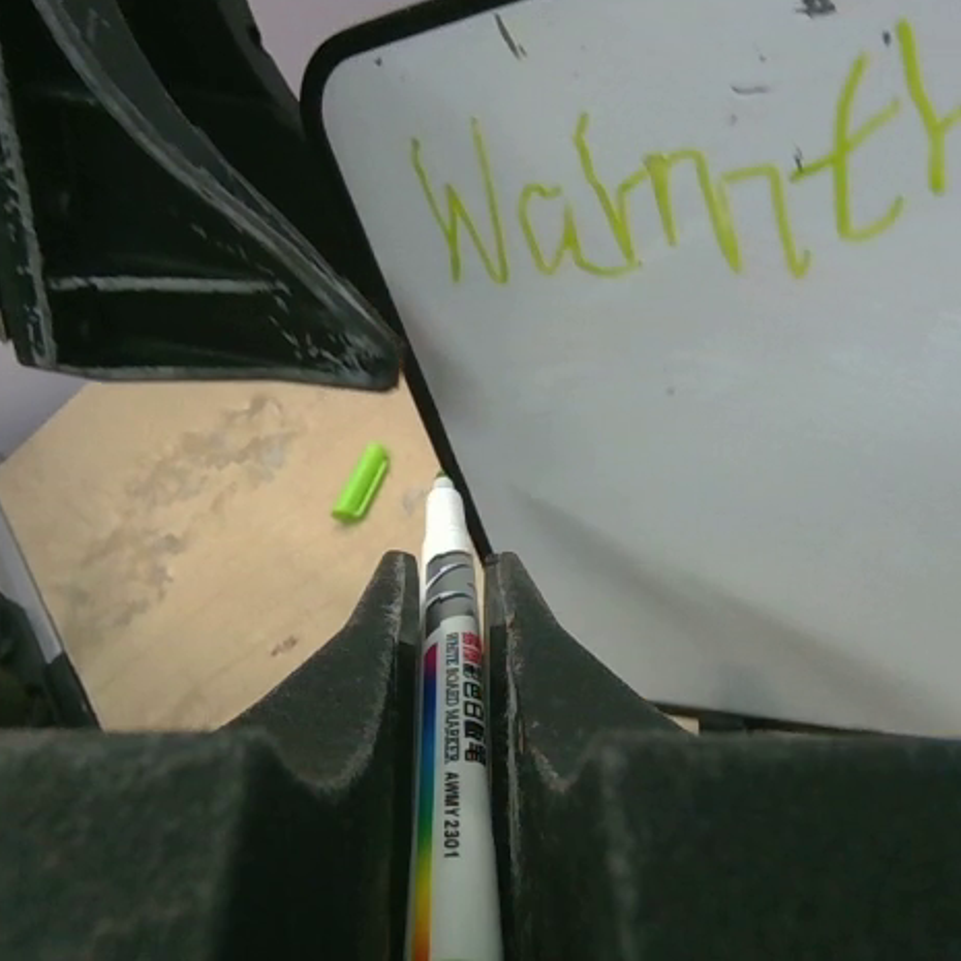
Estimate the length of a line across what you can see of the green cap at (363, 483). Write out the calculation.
Actual size ≈ 4.2 cm
Edge pixels: (342, 522), (384, 448)
Size in the image = √((384 - 342)² + (522 - 448)²) = 85 px
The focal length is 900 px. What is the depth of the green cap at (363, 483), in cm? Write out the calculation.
Distance = focal length · actual size / size in the image = 900 · 4.2 / 85 = 44.5 cm
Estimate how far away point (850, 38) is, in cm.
15.0
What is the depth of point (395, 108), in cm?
19.8
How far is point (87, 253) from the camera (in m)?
0.20
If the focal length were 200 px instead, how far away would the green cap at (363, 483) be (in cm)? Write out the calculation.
Distance = focal length · actual size / size in the image = 200 · 4.2 / 85 = 9.9 cm
